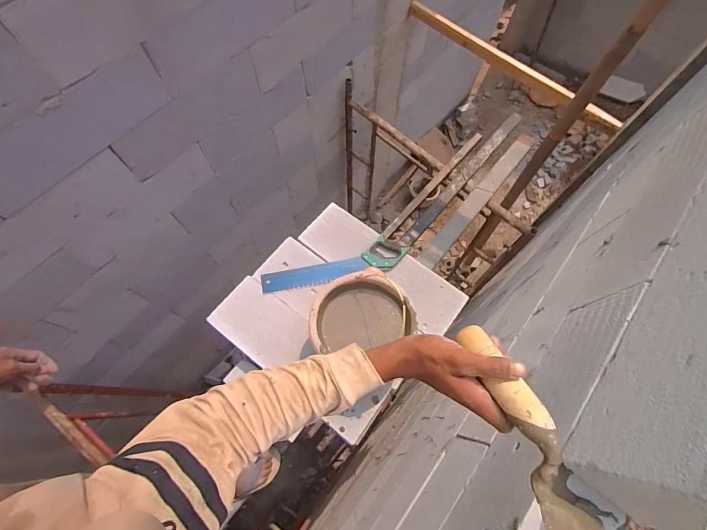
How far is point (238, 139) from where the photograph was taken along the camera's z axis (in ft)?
5.38

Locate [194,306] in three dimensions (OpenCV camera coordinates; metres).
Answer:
(-0.880, 0.227, 1.943)

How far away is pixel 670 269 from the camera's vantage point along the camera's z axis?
48.8cm

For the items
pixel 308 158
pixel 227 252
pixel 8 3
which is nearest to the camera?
pixel 8 3

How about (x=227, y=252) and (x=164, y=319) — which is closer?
(x=164, y=319)

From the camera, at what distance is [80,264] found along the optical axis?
135.8cm

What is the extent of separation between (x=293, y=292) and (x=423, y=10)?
1.98m

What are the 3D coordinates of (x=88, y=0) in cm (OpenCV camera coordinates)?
(-68.4, -68.4, 90.9)

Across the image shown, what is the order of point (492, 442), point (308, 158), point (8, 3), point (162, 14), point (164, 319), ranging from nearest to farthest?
point (492, 442)
point (8, 3)
point (162, 14)
point (164, 319)
point (308, 158)

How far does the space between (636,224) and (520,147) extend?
4.612 feet

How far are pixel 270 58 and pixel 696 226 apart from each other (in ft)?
5.03

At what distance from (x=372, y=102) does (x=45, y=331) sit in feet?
7.43

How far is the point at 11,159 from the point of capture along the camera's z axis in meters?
1.00

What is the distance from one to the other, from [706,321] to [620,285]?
23.1 cm

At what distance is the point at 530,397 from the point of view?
338 mm

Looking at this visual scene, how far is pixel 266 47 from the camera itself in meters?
1.44

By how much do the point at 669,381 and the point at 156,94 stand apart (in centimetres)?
147.5

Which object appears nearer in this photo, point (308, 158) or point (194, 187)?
point (194, 187)

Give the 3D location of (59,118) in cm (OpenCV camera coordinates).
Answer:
(-85.2, -42.3, 101.9)

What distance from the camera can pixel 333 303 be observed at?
42.24 inches

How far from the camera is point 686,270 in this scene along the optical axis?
458 mm

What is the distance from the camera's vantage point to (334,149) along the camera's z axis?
238.4 cm

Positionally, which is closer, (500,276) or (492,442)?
(492,442)
